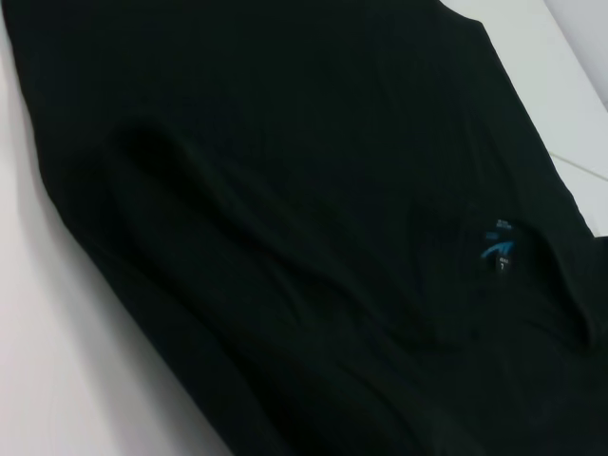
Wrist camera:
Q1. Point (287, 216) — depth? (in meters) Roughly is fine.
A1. 0.28

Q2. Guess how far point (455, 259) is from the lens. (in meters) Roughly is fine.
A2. 0.36

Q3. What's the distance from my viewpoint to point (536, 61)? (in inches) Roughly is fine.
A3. 28

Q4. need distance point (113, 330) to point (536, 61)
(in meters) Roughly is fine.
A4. 0.68

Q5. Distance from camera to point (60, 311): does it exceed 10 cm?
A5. yes

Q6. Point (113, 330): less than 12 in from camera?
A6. yes

